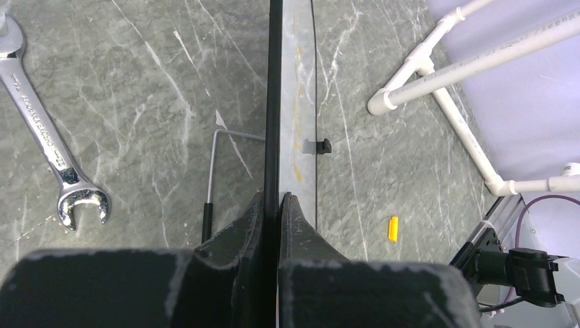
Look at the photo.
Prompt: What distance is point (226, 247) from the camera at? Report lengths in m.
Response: Looks like 0.082 m.

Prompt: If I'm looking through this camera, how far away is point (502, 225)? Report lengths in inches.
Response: Depth: 27.4 in.

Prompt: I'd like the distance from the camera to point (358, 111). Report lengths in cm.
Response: Maybe 51.1 cm.

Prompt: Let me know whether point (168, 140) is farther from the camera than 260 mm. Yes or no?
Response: yes

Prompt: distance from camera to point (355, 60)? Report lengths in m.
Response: The camera is 0.530 m from point (355, 60).

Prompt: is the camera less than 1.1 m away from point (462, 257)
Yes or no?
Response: yes

